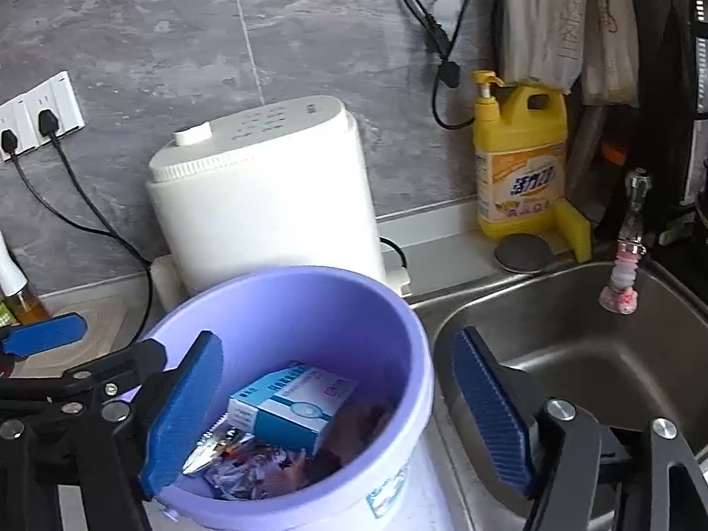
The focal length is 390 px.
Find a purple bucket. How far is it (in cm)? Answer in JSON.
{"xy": [344, 323], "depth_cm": 29.0}
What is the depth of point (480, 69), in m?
0.486
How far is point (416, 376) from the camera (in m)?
0.186
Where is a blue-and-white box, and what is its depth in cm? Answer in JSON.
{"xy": [288, 409], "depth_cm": 23.4}
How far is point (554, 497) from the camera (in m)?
0.046
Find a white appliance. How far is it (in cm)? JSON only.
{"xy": [270, 184], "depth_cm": 30.0}
